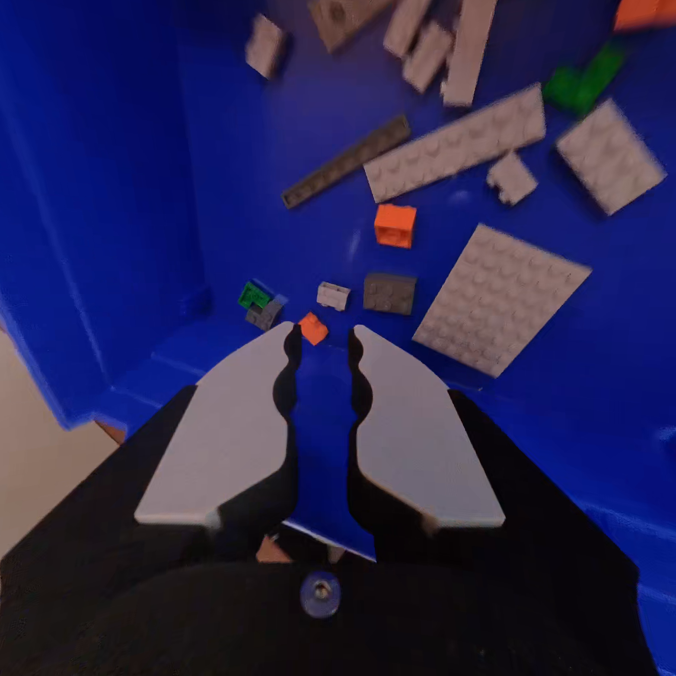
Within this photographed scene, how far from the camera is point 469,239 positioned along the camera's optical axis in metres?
0.156

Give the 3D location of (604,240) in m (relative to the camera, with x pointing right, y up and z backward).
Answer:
(0.103, 0.038, -0.141)

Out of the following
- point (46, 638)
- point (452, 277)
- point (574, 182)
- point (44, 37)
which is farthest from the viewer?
point (452, 277)

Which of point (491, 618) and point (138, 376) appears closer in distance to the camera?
point (491, 618)

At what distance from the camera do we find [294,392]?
0.109 metres

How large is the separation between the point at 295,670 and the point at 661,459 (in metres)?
0.209

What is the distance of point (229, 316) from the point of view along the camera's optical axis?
22.2 cm

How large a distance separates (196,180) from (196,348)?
89 mm

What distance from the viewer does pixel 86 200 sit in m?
0.135

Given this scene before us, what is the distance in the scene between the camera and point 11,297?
12.1 cm

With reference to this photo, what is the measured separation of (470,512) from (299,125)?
0.516ft

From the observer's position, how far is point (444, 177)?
5.79 inches

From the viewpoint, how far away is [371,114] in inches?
5.63

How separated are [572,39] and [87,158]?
17.1 centimetres

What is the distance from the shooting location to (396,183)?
0.148 meters

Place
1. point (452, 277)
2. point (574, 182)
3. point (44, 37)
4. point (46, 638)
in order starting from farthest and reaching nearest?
1. point (452, 277)
2. point (574, 182)
3. point (44, 37)
4. point (46, 638)

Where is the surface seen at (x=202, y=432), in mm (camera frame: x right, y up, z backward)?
(-31, -22, -78)

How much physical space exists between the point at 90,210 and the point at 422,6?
0.138m

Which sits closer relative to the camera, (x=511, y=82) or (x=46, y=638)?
(x=46, y=638)

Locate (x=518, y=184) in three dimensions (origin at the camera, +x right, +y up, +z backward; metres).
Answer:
(0.066, 0.056, -0.135)

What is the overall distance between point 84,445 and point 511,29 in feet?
1.117

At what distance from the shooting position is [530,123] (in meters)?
0.126
